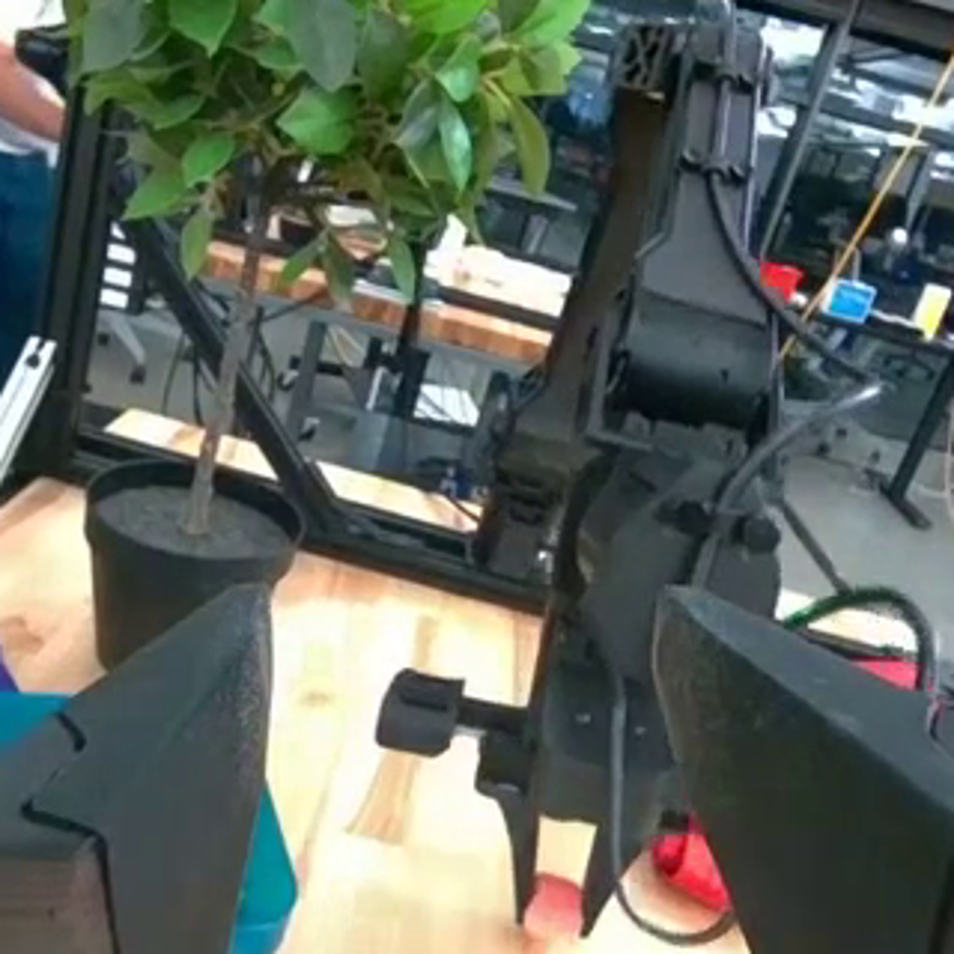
[INFO] left or right from the fingertips to the black pot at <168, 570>: left
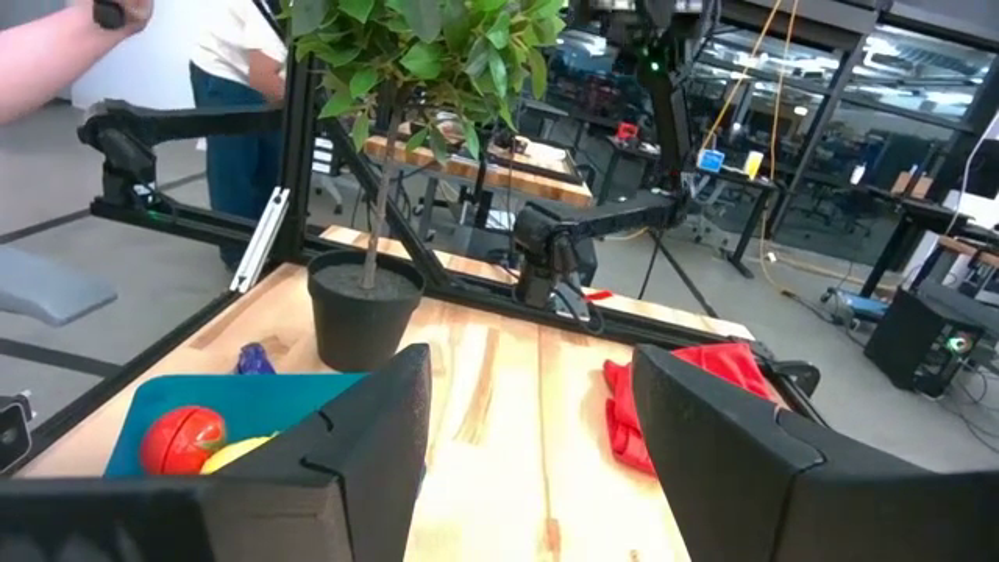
[INFO] left or right from the fingertips to the black pot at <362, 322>: left
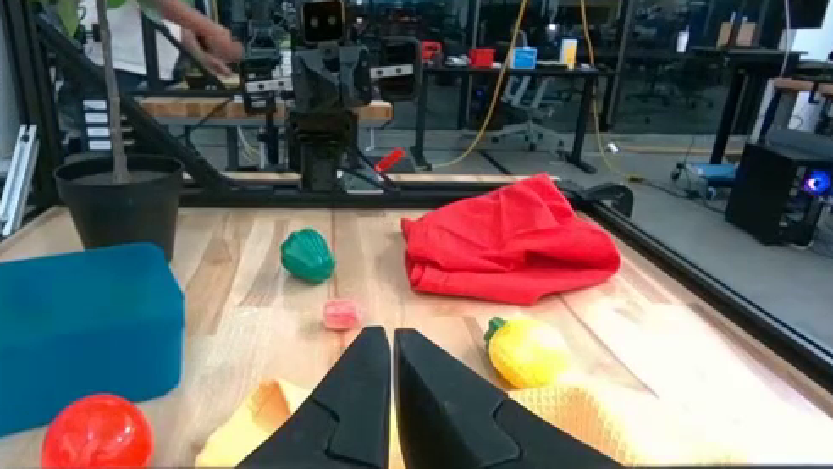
[INFO] left or right from the fingertips to the green bumpy toy fruit at <307, 253>: left
